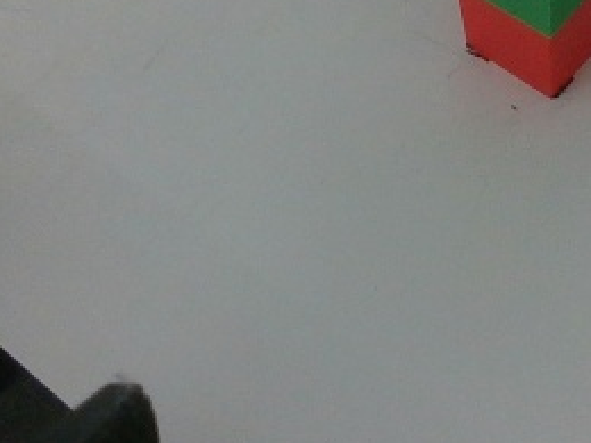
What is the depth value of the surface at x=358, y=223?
about 448 mm
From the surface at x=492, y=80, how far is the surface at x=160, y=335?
about 184 mm
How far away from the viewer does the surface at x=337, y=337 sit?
about 430 mm
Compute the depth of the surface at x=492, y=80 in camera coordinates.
about 458 mm
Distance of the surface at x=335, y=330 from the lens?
about 432 mm
